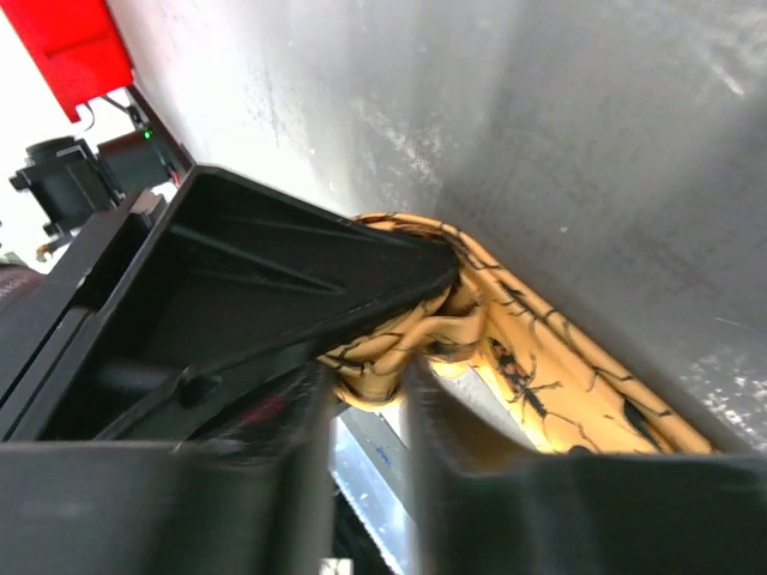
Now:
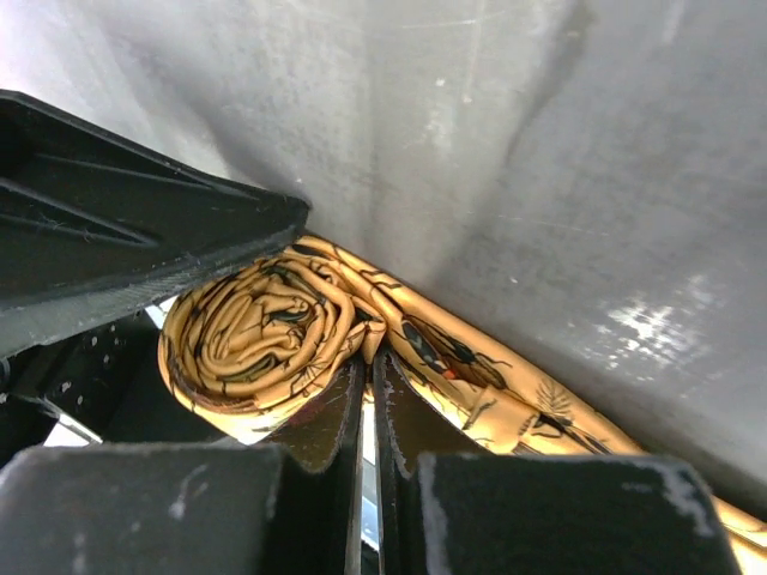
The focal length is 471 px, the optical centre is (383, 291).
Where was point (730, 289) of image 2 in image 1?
out of view
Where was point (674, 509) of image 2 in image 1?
on the gripper
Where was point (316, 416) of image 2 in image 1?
on the gripper
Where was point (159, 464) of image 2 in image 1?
on the gripper
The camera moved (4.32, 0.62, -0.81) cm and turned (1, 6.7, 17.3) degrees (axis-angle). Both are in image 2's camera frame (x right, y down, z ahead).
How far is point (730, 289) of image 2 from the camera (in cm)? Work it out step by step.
In image 1: out of view, so can't triangulate
Depth by eye ~ 6.7 cm
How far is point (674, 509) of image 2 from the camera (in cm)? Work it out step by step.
In image 1: it moves with the camera, so can't triangulate
Depth by eye ~ 3.2 cm
